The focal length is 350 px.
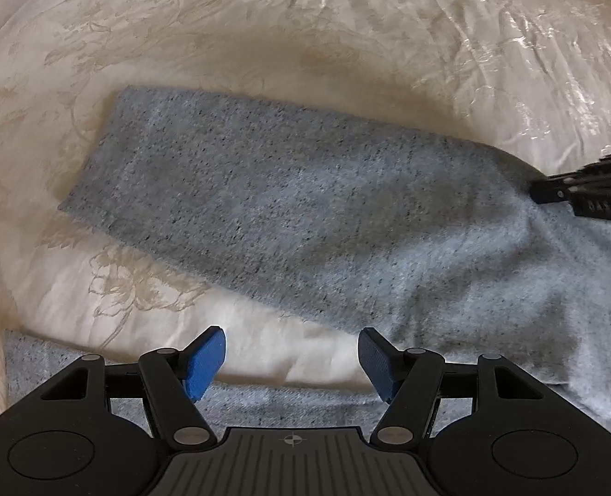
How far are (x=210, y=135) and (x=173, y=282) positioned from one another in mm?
107

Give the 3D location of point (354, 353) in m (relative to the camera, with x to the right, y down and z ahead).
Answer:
(0.028, 0.060, 0.188)

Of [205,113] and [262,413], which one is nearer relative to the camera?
[262,413]

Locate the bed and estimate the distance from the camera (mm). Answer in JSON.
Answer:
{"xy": [342, 16], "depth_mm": 273}

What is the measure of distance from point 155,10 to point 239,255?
1.009 ft

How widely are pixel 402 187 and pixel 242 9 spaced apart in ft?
0.80

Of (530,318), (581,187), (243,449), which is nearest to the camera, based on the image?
(243,449)

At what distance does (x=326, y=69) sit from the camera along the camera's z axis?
249 mm

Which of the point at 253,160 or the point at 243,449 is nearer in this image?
the point at 243,449

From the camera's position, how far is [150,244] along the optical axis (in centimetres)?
20.7

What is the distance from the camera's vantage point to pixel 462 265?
0.20 m

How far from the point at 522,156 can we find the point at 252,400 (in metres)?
0.26

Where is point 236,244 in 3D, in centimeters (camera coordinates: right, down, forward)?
(-4.2, -0.3, 20.8)

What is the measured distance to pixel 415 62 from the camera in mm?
254

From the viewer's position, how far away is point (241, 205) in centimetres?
21.6

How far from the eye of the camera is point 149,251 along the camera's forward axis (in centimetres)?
20.6

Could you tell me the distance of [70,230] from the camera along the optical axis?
0.21 metres

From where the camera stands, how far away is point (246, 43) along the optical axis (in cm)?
26.1
